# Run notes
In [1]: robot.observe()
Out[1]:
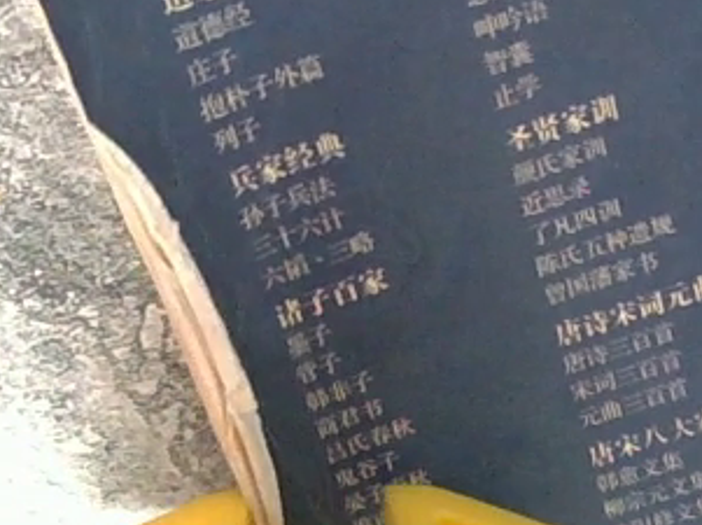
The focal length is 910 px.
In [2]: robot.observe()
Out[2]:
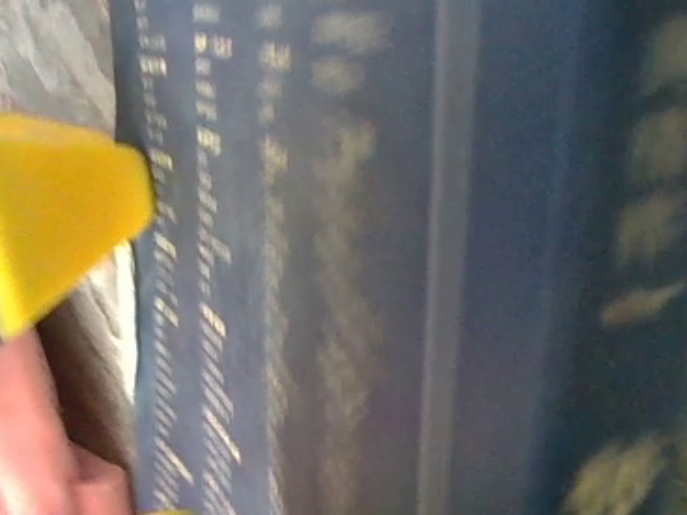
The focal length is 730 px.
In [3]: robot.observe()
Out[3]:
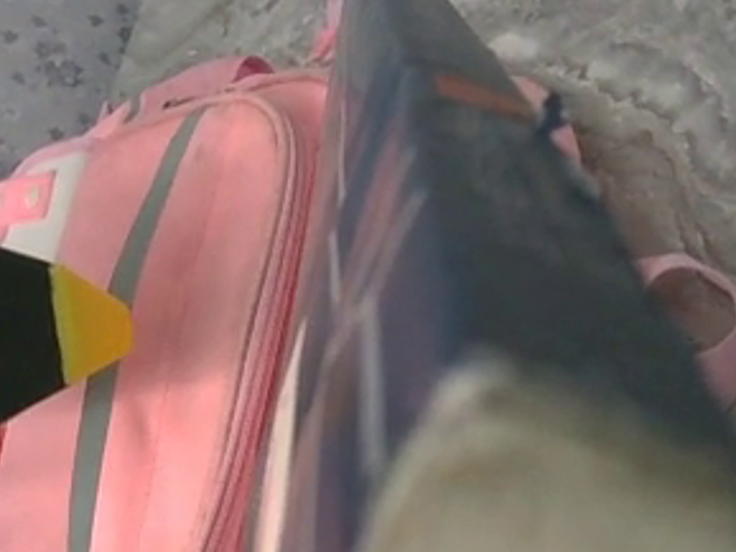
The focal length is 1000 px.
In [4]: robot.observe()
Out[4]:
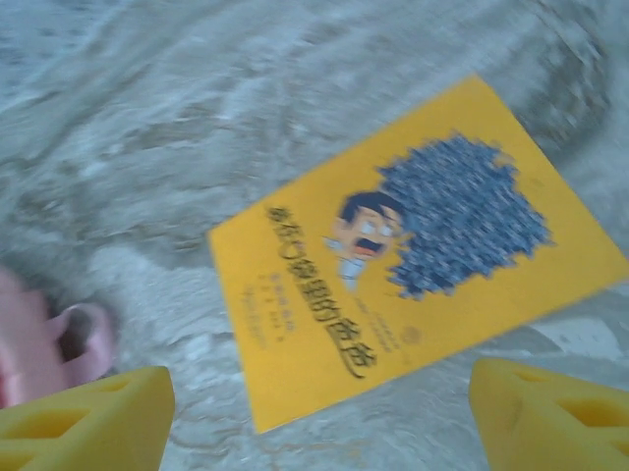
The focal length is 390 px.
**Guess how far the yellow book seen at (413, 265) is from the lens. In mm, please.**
218 millimetres

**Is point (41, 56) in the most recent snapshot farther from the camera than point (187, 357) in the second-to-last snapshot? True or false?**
true

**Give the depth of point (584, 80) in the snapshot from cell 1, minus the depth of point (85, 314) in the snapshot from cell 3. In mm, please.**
-204 millimetres

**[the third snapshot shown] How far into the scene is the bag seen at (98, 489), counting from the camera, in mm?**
342 millimetres

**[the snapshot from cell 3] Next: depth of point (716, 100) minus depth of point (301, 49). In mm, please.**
-240 millimetres

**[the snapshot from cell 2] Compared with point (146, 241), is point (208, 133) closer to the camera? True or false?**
true

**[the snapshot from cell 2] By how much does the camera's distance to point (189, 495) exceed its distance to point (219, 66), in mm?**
47 millimetres

